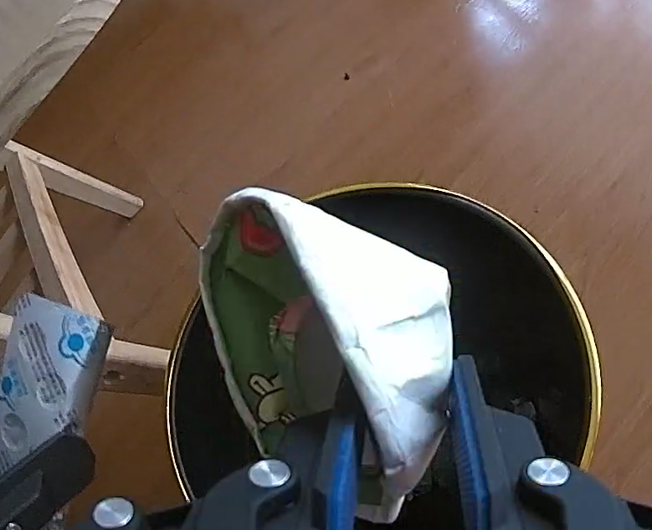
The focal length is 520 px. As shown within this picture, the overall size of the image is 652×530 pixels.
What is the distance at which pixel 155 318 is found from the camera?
670mm

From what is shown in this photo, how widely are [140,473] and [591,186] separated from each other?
655 millimetres

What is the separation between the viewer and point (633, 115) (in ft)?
1.764

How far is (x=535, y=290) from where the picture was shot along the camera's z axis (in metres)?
0.260

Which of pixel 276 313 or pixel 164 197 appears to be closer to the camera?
pixel 276 313

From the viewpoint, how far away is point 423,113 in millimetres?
651

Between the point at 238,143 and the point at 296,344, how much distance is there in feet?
2.180

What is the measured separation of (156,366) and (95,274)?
403mm

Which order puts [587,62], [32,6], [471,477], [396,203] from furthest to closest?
[587,62], [396,203], [32,6], [471,477]

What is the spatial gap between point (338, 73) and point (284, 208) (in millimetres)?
688

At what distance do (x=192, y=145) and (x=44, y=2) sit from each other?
0.610m

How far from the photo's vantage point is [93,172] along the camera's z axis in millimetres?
869

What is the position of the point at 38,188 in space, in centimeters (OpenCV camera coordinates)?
(-34.1, -8.4, 53.0)

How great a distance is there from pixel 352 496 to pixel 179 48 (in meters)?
1.027

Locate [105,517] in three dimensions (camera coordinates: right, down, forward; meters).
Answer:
(-0.036, 0.040, 0.069)

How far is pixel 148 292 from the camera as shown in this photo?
0.694 metres

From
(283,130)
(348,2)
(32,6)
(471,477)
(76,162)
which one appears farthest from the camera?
(76,162)

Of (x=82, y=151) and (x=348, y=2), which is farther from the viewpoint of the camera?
(x=82, y=151)

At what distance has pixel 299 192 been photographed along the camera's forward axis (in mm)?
667

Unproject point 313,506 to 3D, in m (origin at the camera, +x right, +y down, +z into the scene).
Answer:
(-0.003, 0.038, 0.075)

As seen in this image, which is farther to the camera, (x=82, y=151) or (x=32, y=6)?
(x=82, y=151)

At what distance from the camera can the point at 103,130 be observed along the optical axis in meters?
0.919

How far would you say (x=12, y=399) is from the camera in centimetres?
14.6
